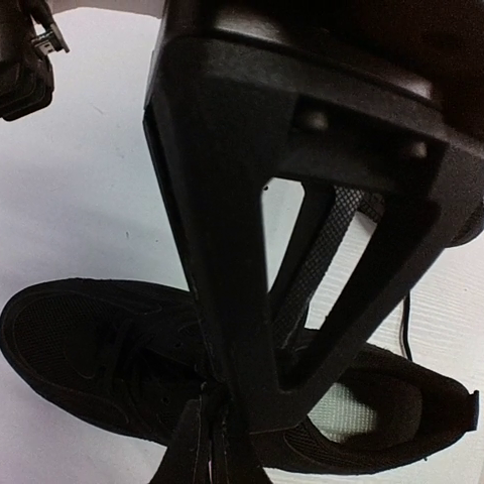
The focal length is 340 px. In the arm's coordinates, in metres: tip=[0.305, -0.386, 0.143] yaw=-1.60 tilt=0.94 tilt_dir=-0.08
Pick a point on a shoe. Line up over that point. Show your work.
Shoe: at (112, 350)
Spot straight below the gripper: (201, 407)
Error right in the picture ≈ -0.047 m
Error up in the picture ≈ 0.026 m
Picture right, in the arm's axes = (cos(yaw), sin(yaw)) = (cos(-1.60), sin(-1.60)) = (-0.029, -1.000)
Picture up, in the arm's axes = (-sin(yaw), cos(yaw)) = (1.000, -0.029)
Move = error right · picture right + error up · picture up = -0.047 · (-0.029, -1.000) + 0.026 · (1.000, -0.029) = (0.027, 0.046) m
New position = tip + move = (0.305, -0.386) + (0.027, 0.046) = (0.332, -0.340) m
Length of the move = √(0.027² + 0.046²) = 0.053 m
Lined up before moving (within 0.02 m)? 0.053 ≥ 0.02, so no
